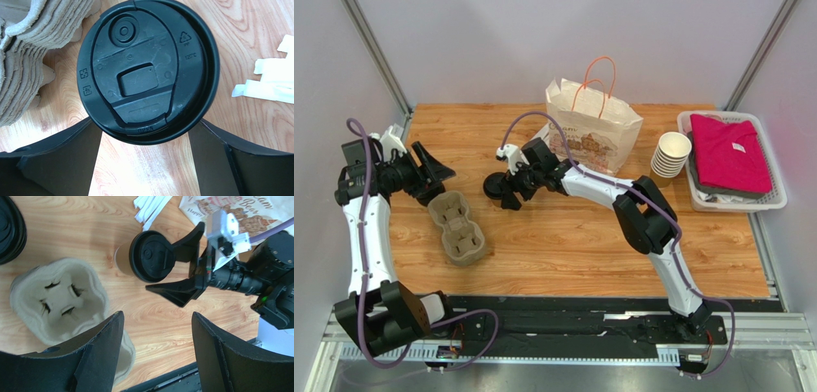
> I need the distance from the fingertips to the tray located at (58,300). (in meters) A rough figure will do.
Roughly 0.18 m
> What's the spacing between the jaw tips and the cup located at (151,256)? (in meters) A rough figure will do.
Roughly 0.16 m
